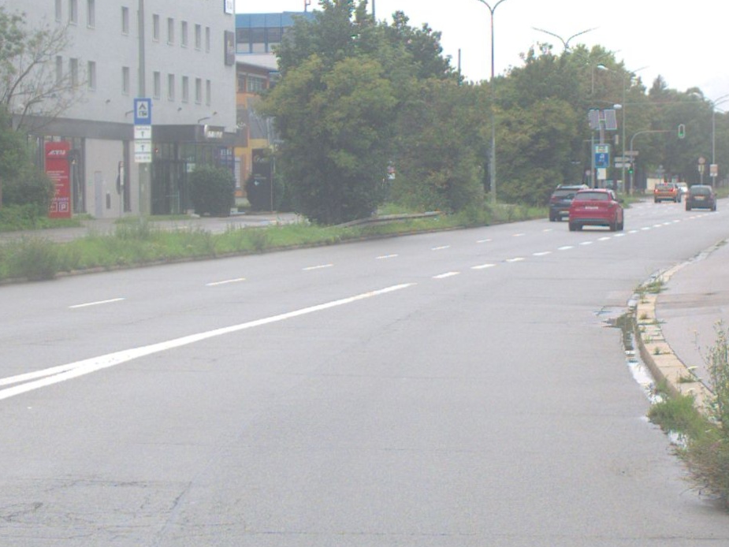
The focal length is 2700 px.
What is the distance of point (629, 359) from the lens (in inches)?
1106

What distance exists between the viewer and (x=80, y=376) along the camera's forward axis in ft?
80.3

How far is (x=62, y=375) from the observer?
24376 mm

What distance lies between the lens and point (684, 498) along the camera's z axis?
50.4ft

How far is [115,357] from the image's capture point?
27043 mm

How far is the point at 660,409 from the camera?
71.1ft

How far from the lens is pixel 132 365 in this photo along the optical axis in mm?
25951
